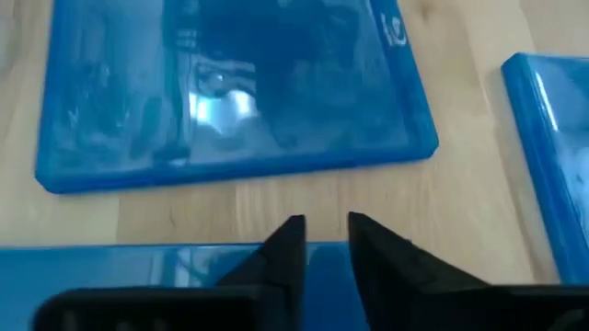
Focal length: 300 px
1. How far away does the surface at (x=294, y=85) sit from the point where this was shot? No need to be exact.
14 cm
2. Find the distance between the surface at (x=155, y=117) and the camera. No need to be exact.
12 cm
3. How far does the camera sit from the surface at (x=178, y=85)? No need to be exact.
13 cm
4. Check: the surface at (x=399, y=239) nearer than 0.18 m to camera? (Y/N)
Y
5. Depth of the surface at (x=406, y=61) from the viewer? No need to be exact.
15 cm
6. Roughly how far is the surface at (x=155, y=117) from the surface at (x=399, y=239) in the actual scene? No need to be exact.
10 cm
